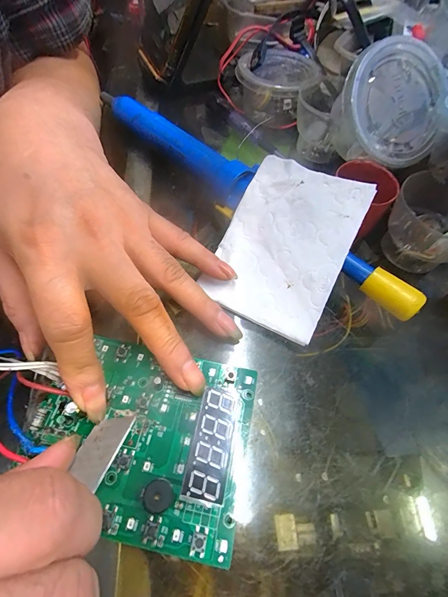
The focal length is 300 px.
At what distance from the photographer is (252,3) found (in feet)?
1.043

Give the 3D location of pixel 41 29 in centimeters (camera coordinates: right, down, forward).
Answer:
(-15.1, -22.3, 25.0)

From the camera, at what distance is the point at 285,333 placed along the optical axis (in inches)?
7.60

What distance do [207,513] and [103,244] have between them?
0.470ft

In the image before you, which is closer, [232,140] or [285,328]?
[285,328]

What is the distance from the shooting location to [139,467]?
15.2cm

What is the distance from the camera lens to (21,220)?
0.479ft

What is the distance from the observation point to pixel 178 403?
0.169 meters

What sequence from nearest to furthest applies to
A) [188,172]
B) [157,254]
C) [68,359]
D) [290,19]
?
1. [68,359]
2. [157,254]
3. [188,172]
4. [290,19]

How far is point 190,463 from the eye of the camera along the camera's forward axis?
0.141 meters

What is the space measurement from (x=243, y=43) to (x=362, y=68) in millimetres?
196

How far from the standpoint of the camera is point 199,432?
148mm

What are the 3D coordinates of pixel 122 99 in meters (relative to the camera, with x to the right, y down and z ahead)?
(-0.092, -0.181, 0.276)

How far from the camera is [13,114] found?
16.9 cm

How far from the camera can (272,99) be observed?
0.299 m

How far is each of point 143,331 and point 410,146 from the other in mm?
221

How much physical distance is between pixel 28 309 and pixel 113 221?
2.75 inches

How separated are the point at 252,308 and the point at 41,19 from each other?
0.288m

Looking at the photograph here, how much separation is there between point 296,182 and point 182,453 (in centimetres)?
18.7

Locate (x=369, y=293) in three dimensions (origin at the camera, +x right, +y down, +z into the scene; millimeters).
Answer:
(93, -3, 194)

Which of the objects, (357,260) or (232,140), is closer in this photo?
(357,260)

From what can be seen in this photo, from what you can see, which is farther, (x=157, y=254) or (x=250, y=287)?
(x=250, y=287)

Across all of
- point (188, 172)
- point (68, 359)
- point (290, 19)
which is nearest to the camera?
point (68, 359)
